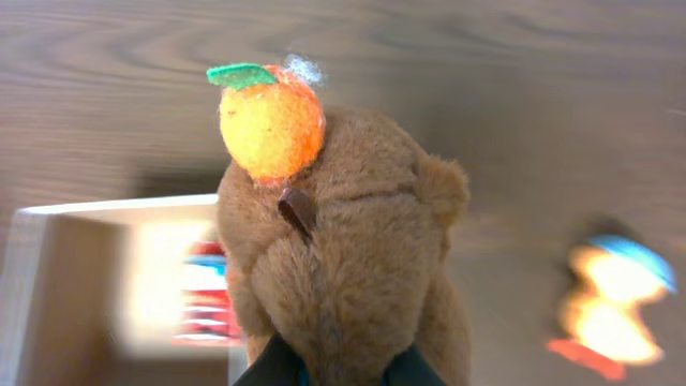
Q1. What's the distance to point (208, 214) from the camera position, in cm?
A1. That's 34.2 cm.

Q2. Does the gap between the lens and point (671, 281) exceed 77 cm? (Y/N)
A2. N.

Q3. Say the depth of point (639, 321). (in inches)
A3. The camera is 12.7 in from point (639, 321).

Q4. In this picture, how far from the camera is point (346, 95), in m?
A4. Approximately 0.406 m.

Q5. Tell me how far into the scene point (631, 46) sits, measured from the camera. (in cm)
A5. It's about 39.7 cm away.

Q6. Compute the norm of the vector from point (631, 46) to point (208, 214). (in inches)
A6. Just about 19.9 in.

